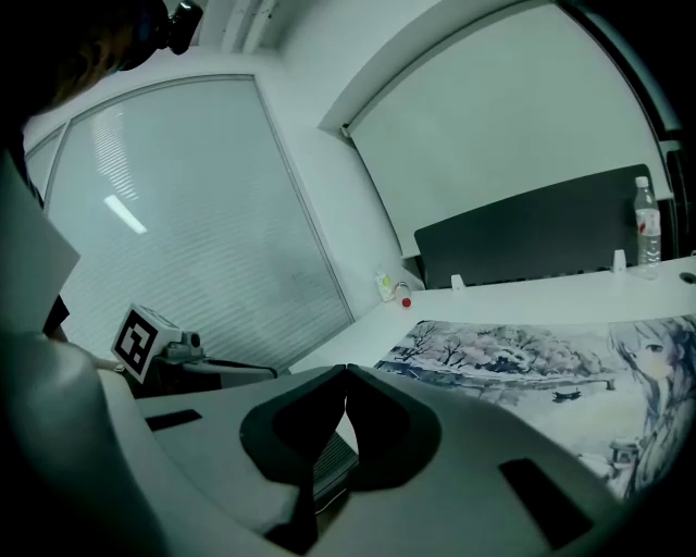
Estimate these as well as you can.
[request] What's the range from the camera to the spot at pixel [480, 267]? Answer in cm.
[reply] Around 44.4 centimeters.
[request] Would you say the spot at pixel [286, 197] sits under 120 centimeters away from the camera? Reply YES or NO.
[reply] YES.
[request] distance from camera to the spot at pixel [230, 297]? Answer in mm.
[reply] The camera is 475 millimeters from the spot at pixel [230, 297].
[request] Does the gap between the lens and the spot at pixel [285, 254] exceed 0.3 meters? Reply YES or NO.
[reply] YES.
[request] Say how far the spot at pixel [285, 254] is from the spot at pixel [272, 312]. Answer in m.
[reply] It comes to 0.223 meters.
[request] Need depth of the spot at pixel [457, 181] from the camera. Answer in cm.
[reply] The spot at pixel [457, 181] sits about 51.2 centimeters away.
